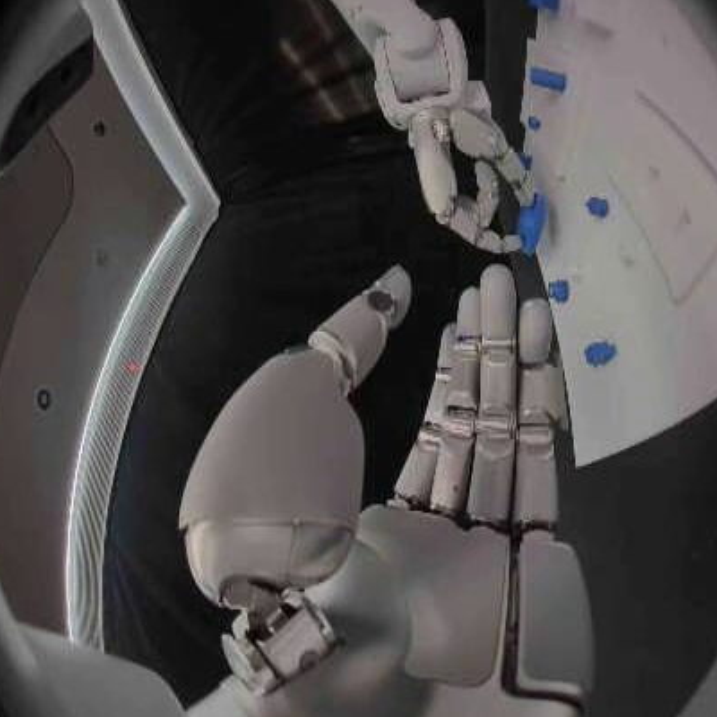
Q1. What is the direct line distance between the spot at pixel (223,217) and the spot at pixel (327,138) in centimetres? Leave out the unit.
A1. 90

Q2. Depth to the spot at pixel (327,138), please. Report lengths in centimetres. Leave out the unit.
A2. 120

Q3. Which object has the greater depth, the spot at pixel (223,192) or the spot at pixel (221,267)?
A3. spot at pixel (223,192)

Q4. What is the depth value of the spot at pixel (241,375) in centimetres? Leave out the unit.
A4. 89

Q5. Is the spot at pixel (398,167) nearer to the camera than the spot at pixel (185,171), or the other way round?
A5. spot at pixel (398,167)

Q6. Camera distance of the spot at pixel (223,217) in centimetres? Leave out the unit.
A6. 154

